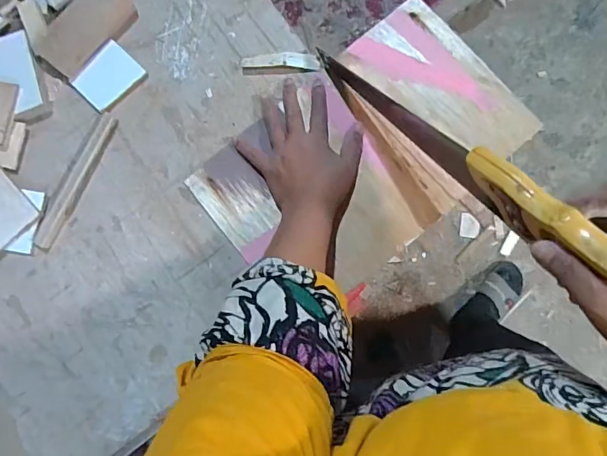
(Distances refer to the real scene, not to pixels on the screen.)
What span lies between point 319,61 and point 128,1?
0.813 feet

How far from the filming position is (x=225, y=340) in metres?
0.34

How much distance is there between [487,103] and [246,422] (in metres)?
0.44

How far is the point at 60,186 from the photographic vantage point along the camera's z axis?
560 mm

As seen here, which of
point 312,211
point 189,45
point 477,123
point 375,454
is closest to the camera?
point 375,454

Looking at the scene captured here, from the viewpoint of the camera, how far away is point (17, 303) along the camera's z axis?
0.55 meters

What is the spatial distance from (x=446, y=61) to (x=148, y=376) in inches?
19.71

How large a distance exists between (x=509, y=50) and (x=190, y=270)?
1.08 metres

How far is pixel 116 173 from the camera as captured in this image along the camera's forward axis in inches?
22.03

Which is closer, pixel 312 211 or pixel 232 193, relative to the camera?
pixel 312 211

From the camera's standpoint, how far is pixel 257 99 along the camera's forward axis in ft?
1.81

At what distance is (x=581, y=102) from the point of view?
1171 mm

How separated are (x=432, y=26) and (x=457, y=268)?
76.2 centimetres

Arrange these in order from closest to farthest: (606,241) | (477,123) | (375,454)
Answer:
1. (375,454)
2. (606,241)
3. (477,123)

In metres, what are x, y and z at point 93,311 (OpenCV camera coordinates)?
(-0.243, 0.097, 0.539)

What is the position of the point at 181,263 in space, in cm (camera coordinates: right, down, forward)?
(-14.0, 4.1, 53.4)

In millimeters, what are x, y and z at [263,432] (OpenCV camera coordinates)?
(-21, 111, 246)

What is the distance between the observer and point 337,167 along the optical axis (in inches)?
19.69

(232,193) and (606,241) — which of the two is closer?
(606,241)

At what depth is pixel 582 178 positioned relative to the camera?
1147mm

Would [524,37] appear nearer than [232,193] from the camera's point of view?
No

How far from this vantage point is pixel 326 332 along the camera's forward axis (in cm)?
36.8

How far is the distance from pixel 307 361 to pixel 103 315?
0.31m
